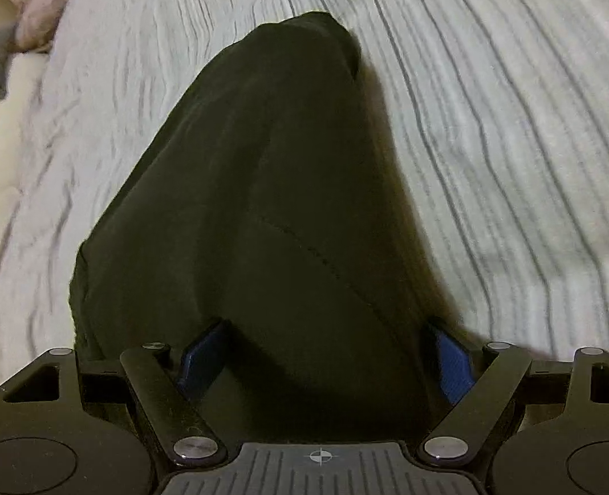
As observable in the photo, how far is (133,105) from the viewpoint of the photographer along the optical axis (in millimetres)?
474

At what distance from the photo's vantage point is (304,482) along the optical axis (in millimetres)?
53

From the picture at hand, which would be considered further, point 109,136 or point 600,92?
point 109,136

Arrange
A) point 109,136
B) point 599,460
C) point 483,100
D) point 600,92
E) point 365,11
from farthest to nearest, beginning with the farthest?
1. point 109,136
2. point 365,11
3. point 483,100
4. point 600,92
5. point 599,460

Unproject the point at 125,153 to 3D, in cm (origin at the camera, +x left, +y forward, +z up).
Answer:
(21.7, 47.3, 11.0)

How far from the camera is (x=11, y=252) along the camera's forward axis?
826mm

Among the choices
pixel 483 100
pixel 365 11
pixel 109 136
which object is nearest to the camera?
pixel 483 100

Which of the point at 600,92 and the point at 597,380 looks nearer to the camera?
the point at 597,380

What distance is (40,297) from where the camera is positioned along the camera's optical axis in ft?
2.188

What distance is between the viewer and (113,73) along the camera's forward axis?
56.5 centimetres

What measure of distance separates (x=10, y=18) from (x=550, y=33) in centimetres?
212.3

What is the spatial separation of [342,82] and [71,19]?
1.329 metres

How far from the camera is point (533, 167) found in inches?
5.13

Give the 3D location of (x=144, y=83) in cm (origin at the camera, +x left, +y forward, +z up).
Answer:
(19.4, 45.9, 19.3)

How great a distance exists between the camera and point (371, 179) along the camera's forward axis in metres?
0.142

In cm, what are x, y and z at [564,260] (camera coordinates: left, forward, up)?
(-8.4, 12.0, -0.5)

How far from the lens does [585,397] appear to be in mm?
65

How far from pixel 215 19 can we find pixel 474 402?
383 millimetres

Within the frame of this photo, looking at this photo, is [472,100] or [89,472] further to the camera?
[472,100]

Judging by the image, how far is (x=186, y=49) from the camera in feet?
1.252

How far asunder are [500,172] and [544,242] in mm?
30

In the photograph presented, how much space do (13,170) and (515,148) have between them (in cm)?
147.7
